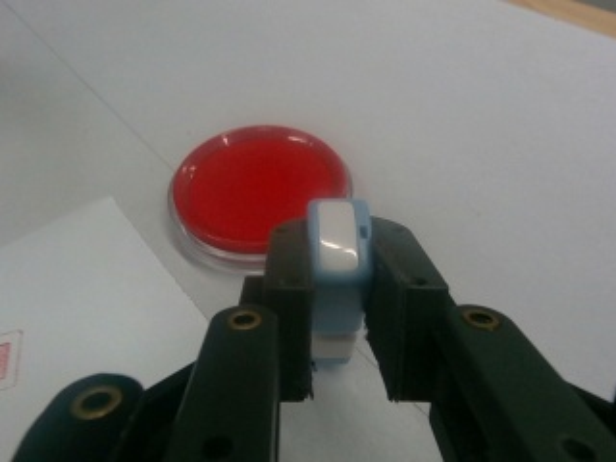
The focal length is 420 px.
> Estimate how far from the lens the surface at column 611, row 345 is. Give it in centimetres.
I'd say 15.0 centimetres.
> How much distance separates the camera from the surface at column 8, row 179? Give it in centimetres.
That's 20.4 centimetres.
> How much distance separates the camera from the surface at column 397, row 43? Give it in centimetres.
It's about 29.1 centimetres away.
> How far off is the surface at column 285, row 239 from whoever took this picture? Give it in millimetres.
The camera is 94 millimetres from the surface at column 285, row 239.
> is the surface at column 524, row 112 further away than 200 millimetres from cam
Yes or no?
Yes.
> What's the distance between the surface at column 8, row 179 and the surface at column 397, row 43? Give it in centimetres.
Somewhere around 25.2 centimetres.
